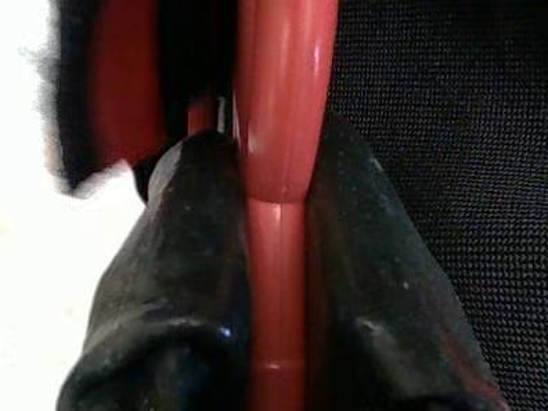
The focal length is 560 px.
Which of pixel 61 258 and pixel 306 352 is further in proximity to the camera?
pixel 61 258

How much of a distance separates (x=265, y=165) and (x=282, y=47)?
0.013 meters

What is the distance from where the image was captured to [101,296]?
2.31 inches

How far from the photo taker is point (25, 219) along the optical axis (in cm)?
61.8

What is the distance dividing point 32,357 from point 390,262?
631 millimetres

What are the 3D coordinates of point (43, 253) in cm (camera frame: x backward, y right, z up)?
(-61.5, -26.3, -5.4)

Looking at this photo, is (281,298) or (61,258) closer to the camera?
(281,298)

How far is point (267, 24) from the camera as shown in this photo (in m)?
0.060

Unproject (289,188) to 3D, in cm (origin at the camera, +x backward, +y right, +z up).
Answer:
(-6.5, 0.2, 0.2)

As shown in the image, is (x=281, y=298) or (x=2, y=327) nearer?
(x=281, y=298)

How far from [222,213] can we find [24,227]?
0.620 metres

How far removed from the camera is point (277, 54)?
0.198ft

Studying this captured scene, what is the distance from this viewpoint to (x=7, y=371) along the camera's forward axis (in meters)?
0.594

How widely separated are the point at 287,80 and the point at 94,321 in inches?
1.31

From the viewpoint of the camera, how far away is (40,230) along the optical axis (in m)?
0.618

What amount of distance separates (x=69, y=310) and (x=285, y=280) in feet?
1.979

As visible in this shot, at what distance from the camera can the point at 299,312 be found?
2.55 inches

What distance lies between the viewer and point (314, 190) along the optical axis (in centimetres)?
6.7

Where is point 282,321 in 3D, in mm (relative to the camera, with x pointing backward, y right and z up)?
(-64, 1, -13)

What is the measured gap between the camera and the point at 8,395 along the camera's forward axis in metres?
0.591
